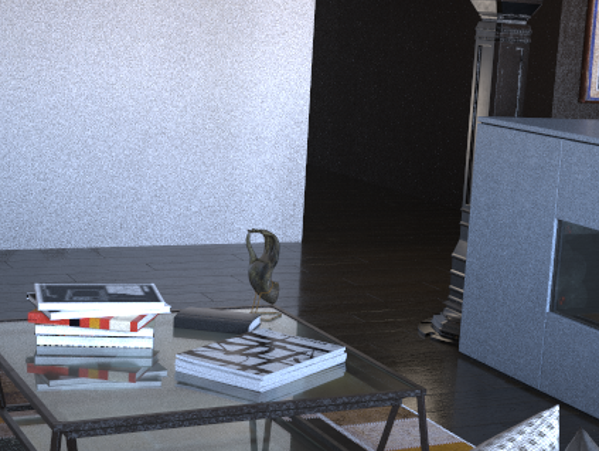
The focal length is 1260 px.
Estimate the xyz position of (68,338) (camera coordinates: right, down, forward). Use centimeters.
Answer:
(-49, 24, 274)

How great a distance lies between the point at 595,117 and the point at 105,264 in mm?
3055

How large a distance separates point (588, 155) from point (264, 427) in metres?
1.41

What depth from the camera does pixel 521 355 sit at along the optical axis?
159 inches

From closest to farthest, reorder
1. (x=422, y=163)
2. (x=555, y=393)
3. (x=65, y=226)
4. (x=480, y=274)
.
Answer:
(x=555, y=393), (x=480, y=274), (x=65, y=226), (x=422, y=163)

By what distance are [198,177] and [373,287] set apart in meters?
1.18

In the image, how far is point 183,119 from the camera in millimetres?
6064

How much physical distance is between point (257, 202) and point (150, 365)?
370cm

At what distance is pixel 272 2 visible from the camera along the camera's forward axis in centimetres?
615

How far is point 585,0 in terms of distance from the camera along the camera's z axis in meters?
6.94

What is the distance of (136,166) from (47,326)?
10.9 feet

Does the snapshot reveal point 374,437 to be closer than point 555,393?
Yes

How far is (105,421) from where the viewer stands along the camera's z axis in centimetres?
225

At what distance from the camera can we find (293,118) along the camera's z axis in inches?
248

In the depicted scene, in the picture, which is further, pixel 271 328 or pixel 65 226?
pixel 65 226

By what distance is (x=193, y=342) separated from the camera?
2814 mm

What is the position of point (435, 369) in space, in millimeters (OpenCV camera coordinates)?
(458, 484, 4193)

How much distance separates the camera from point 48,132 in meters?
5.81

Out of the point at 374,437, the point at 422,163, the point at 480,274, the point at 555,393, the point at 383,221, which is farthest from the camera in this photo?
the point at 422,163

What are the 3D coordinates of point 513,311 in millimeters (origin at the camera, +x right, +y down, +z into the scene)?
(702, 281, 4078)

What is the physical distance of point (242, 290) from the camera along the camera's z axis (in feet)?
17.2

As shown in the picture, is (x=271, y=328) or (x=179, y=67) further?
(x=179, y=67)

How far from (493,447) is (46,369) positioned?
1510mm
